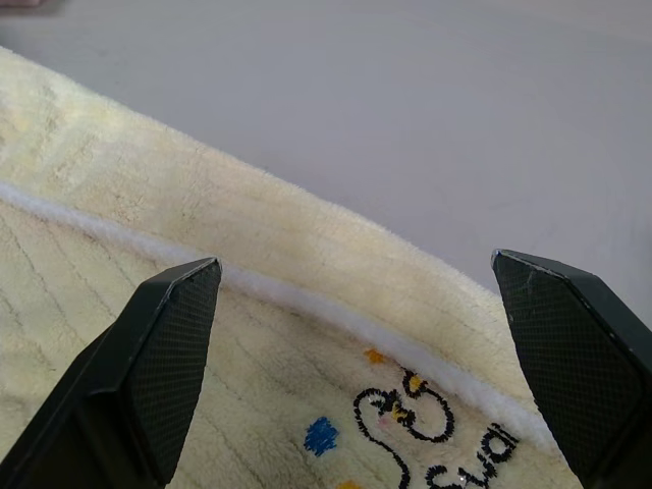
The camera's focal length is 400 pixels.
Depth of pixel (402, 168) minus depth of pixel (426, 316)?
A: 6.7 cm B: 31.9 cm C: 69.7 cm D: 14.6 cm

A

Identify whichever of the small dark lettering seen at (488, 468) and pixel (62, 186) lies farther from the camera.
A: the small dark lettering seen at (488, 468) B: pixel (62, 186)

B

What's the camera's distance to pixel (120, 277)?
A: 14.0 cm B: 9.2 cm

A

